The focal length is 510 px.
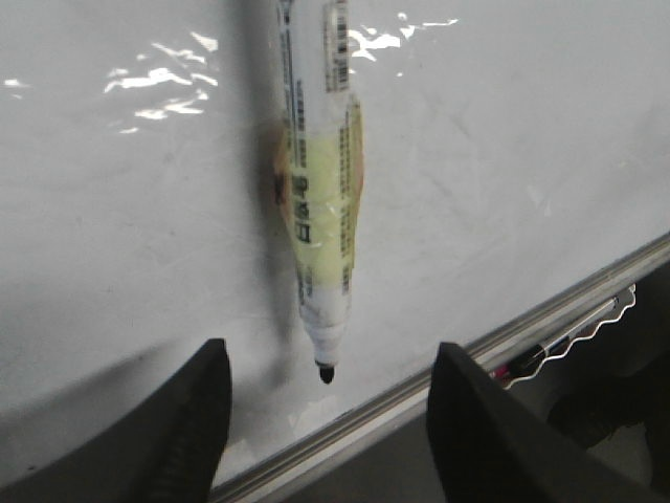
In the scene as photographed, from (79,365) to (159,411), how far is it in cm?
7.7

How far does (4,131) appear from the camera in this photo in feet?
0.381

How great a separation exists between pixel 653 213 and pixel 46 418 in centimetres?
33.0

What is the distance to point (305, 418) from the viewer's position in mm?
201

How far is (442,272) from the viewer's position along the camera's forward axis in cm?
22.0

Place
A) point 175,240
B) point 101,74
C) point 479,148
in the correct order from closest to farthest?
1. point 101,74
2. point 175,240
3. point 479,148

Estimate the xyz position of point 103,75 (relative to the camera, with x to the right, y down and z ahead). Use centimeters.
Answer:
(-5.5, -3.7, 12.3)

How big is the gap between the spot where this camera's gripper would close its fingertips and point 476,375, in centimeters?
3.3

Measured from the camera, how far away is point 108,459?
6.8cm

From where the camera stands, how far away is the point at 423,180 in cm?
19.6

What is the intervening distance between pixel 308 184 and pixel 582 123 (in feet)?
0.556

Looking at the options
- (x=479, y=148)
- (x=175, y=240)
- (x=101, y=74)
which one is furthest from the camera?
(x=479, y=148)

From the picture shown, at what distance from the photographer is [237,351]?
17.2 cm

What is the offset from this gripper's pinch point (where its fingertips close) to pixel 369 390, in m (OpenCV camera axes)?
(0.014, 0.034, 0.100)

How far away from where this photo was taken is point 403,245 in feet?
0.661

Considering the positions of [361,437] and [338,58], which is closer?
[338,58]

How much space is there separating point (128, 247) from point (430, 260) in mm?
121

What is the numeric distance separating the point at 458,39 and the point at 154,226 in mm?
122

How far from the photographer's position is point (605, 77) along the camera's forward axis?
0.244 meters

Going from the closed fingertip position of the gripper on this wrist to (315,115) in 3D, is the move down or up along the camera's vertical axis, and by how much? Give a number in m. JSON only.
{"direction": "up", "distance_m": 0.061}

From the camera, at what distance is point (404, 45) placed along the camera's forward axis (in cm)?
17.1

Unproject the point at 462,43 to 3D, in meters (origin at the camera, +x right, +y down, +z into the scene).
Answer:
(0.045, -0.067, 0.186)

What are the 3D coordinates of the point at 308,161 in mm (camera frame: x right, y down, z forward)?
(-7, -18, 133)

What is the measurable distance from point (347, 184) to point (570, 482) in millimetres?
90

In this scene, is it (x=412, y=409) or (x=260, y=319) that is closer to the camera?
(x=260, y=319)

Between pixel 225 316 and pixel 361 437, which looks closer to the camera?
pixel 225 316

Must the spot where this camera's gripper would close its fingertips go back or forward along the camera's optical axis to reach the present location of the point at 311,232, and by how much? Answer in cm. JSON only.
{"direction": "forward", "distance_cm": 2.8}
